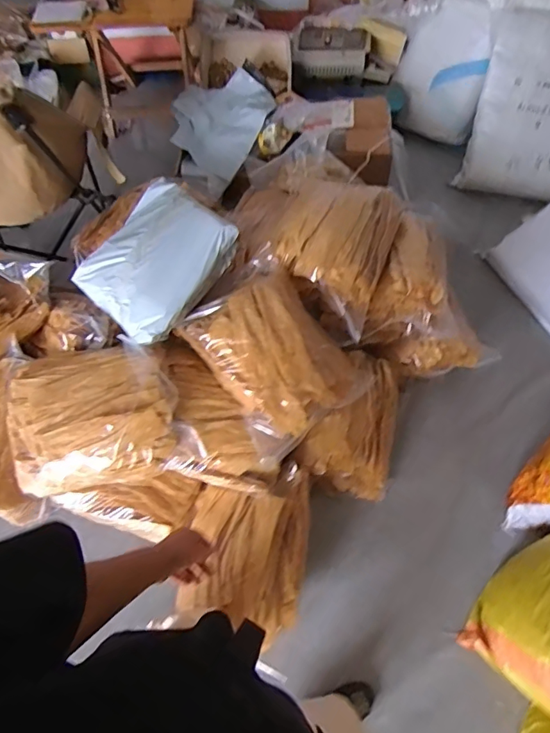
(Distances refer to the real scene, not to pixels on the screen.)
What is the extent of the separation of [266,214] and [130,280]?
0.52 metres

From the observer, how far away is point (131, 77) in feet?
6.63

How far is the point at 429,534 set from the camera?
129.5 cm

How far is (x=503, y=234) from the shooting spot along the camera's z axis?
1636 mm

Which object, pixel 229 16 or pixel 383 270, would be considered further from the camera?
pixel 229 16

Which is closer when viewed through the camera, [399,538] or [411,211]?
[399,538]

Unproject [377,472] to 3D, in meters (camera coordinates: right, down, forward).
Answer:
(0.275, 0.286, 1.284)

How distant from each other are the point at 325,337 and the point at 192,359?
359 millimetres

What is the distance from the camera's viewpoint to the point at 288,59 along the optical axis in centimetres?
169.6

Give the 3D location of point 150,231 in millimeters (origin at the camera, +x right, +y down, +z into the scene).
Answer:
(-317, -343, 1212)

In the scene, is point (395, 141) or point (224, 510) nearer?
point (224, 510)

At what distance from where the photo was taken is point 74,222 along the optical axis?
4.768ft

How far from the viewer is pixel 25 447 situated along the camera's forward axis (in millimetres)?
1221

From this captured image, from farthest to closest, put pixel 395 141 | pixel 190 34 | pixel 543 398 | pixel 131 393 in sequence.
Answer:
pixel 190 34
pixel 395 141
pixel 543 398
pixel 131 393

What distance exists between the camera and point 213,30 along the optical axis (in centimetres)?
170.4

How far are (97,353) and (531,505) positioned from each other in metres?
1.21

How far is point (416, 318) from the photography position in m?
1.30

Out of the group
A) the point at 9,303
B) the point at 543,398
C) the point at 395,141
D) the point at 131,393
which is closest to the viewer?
the point at 131,393

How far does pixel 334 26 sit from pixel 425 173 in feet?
2.10

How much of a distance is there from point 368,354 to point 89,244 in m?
0.87

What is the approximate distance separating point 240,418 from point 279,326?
0.821ft

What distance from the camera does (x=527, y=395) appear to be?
144.5 cm

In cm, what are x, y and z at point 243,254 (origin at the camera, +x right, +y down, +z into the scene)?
(-8.8, -31.7, 135.0)
